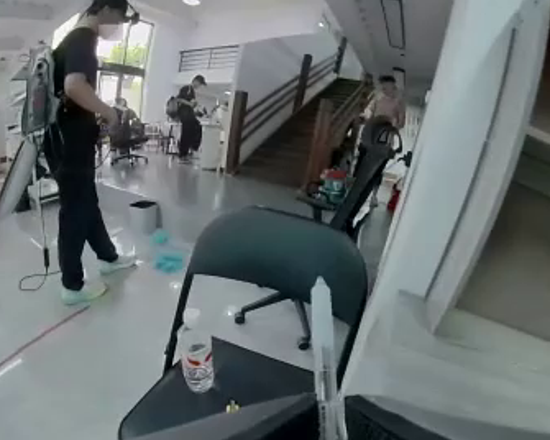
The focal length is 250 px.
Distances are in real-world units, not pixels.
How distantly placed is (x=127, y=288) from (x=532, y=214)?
190.4 cm

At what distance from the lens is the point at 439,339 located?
0.303m

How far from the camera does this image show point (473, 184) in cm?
31.3

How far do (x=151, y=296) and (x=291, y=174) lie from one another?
2.661m

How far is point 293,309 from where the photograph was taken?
55.43 inches

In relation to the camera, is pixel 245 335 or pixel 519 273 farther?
pixel 245 335

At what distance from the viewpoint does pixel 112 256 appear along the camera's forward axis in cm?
165.5

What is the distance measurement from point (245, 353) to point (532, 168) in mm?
784

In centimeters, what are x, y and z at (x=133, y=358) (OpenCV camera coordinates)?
(-70.8, 61.6, 102.6)

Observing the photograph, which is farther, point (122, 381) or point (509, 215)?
point (122, 381)

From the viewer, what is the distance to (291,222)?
560 millimetres

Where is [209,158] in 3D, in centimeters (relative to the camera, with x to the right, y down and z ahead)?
(-98.2, -92.8, 382.9)

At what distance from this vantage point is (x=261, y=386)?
54.2 centimetres

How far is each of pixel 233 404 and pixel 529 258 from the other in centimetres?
71.7

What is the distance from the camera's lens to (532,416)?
0.485 ft

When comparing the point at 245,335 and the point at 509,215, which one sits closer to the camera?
the point at 509,215

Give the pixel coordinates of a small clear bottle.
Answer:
[197, 357]

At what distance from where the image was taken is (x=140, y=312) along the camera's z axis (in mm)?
1313

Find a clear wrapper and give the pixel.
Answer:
[320,340]
